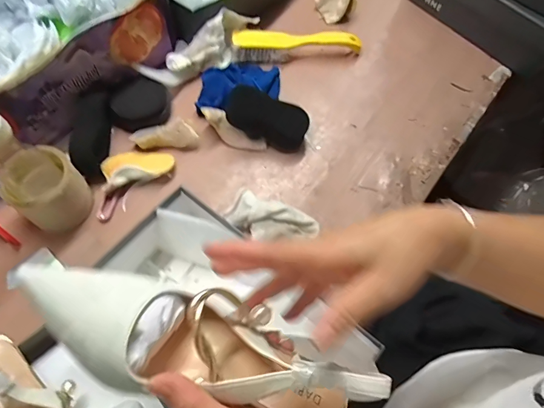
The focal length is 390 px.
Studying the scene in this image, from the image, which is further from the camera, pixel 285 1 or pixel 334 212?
pixel 285 1

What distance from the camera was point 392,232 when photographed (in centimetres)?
25.8

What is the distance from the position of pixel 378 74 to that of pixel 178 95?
1.158 ft

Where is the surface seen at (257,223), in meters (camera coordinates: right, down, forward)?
(-0.019, 0.027, 0.524)

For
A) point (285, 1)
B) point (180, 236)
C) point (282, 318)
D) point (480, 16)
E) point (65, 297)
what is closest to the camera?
point (65, 297)

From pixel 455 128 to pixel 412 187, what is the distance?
13.9 cm

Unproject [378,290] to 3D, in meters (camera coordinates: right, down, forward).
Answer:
(0.066, 0.053, 0.240)

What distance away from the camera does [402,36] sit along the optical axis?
2.393 feet

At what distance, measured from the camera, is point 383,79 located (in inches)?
26.60

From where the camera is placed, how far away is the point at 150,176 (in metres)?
0.559

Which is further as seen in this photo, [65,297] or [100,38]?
[100,38]

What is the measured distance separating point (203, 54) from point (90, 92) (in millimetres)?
185

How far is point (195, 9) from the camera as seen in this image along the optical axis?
60.3 cm

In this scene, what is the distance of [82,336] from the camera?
0.769 ft

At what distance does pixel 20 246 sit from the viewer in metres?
0.530

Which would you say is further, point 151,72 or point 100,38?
point 151,72

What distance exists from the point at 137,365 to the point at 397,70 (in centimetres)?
63.9

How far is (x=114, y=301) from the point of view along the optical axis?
0.254m

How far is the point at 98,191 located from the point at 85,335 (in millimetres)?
360

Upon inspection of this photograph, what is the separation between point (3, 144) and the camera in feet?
1.339

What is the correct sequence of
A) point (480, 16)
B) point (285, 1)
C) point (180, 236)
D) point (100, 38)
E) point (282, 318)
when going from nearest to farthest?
1. point (282, 318)
2. point (180, 236)
3. point (100, 38)
4. point (480, 16)
5. point (285, 1)

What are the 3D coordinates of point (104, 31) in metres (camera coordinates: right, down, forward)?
(-0.231, -0.239, 0.536)

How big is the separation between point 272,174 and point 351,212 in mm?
131
